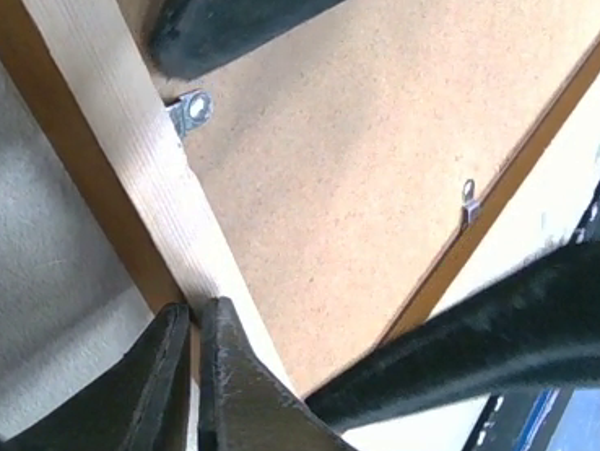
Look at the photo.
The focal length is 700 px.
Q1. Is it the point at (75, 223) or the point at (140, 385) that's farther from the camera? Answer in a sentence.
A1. I think the point at (75, 223).

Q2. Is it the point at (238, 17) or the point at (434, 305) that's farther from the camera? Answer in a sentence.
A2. I think the point at (434, 305).

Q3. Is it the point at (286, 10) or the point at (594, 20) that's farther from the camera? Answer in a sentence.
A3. I think the point at (594, 20).

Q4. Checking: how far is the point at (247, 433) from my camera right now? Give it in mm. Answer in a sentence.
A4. It's 79 mm away.

